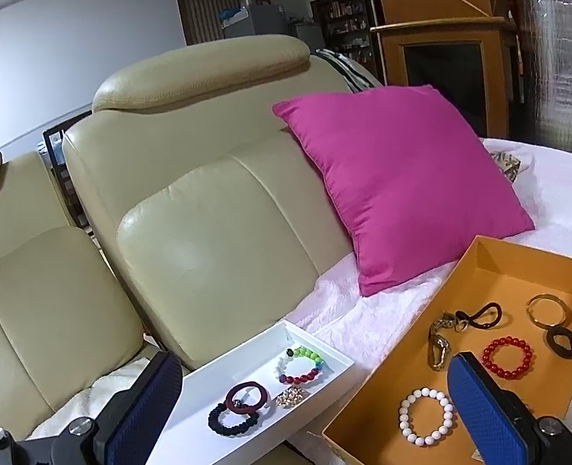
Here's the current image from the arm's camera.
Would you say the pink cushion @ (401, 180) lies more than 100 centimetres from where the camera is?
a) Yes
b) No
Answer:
b
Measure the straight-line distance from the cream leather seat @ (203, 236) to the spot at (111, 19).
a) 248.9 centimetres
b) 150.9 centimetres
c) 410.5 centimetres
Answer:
c
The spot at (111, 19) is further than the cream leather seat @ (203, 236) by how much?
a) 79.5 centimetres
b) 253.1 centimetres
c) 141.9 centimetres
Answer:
b
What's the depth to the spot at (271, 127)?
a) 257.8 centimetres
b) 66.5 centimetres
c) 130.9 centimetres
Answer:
b
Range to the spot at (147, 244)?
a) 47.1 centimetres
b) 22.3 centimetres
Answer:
a
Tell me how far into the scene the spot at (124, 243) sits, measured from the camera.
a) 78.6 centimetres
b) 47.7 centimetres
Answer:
b
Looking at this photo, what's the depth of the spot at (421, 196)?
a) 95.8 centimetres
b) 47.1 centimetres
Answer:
b
